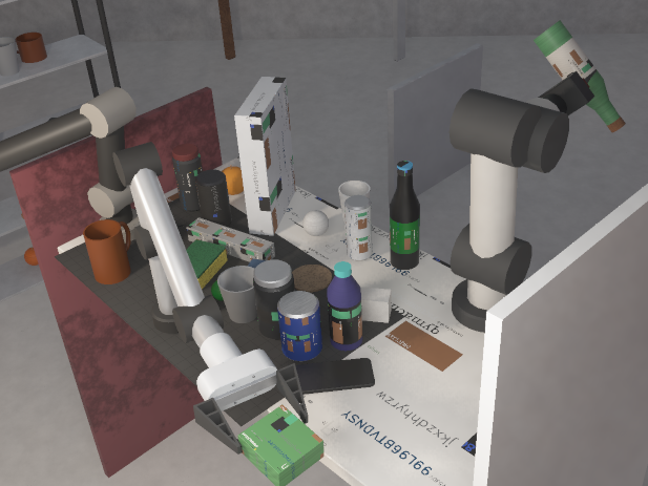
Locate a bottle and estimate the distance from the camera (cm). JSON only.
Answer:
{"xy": [404, 220], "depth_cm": 164.5}

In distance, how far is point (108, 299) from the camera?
5.539 ft

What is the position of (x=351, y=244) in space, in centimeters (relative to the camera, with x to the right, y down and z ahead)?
(5.6, 0.2, 172.5)

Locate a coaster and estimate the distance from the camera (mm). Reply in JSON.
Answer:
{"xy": [311, 277], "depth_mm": 1705}

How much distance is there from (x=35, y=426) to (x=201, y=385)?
1.518 metres

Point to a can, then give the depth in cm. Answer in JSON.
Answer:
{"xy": [299, 325], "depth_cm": 146.0}

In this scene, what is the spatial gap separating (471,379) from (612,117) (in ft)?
1.863

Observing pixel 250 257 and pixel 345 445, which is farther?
pixel 250 257

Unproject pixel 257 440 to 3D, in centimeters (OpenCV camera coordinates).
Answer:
(-9.3, 27.8, 118.6)

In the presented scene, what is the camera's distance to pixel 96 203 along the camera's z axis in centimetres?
180.3

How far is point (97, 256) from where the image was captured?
1.688 meters

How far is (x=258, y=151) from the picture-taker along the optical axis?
1.716 metres

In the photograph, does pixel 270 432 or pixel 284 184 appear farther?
pixel 284 184

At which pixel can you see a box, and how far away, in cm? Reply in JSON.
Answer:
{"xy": [280, 446], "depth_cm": 117.7}

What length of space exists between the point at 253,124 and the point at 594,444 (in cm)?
87.2

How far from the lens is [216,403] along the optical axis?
126.0 cm

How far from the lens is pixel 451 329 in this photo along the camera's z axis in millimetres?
1564

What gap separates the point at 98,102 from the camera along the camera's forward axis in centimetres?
163.9

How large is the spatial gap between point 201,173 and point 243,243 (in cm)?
19.3

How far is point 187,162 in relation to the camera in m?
1.854

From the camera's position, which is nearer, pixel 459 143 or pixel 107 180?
pixel 459 143
